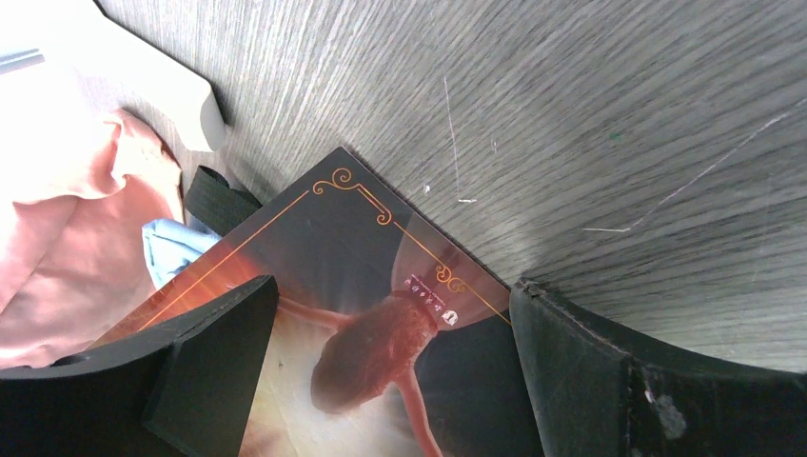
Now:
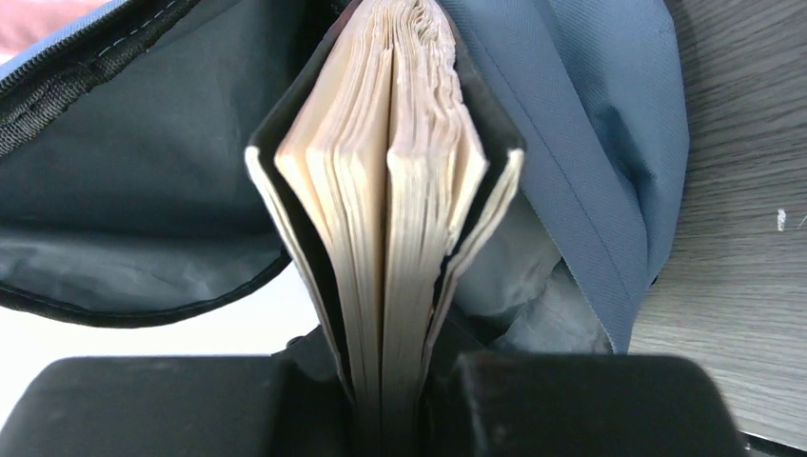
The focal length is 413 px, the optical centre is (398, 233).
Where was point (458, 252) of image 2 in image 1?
moved
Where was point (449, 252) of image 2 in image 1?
moved
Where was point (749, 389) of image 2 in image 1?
out of view
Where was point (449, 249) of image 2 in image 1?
moved
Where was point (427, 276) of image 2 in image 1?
moved
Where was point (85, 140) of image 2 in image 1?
out of view
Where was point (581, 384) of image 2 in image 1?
on the gripper
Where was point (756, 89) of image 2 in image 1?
out of view
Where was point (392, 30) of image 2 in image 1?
out of view
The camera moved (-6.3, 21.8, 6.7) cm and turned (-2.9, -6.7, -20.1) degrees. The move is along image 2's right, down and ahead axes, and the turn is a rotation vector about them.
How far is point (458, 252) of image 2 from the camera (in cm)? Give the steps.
In image 1: it moved, so can't triangulate
Depth by eye ≈ 6.7 cm
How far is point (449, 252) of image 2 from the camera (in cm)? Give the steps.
In image 1: it moved, so can't triangulate
Depth by eye ≈ 6.6 cm
